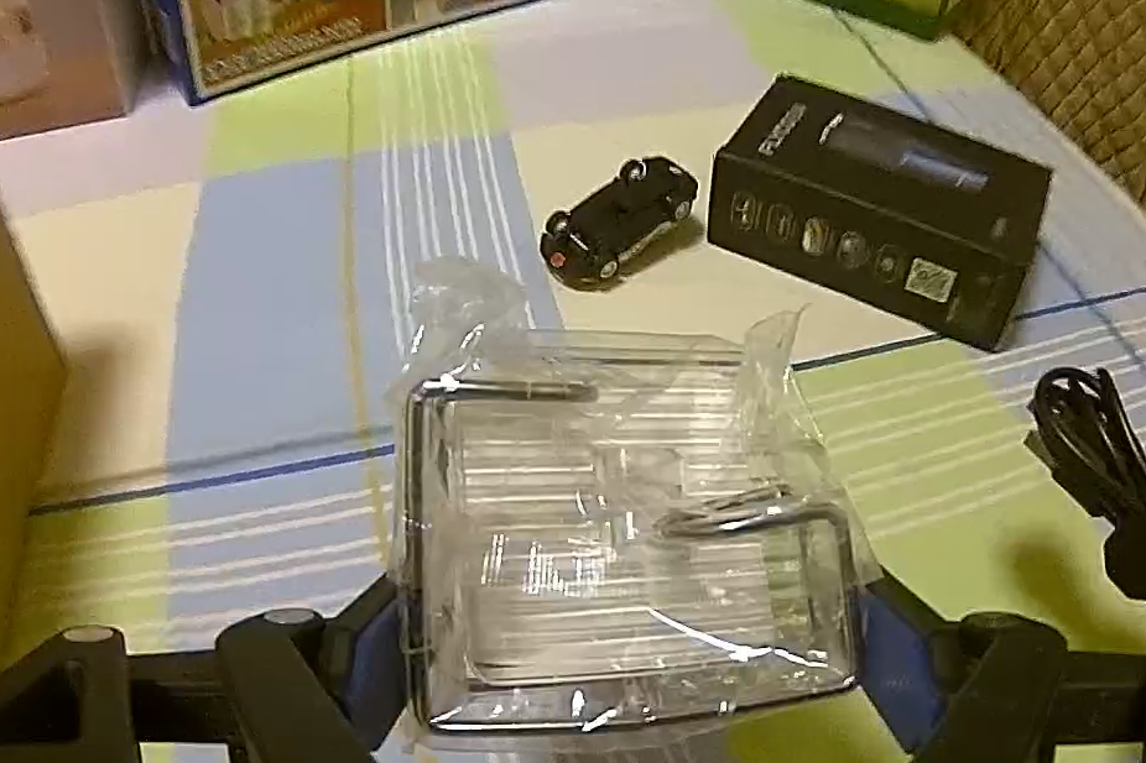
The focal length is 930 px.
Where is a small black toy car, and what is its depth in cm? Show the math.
Location: (590, 240)
Opposite edges: (551, 269), (687, 173)
Apparent size = √((687 - 551)² + (269 - 173)²) = 166 px
True size ≈ 6.7 cm
Depth = focal length · true size / apparent size = 930 · 6.7 / 166 = 37.5 cm
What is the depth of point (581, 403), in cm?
16.0
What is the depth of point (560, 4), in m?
0.529
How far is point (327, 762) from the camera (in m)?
0.069
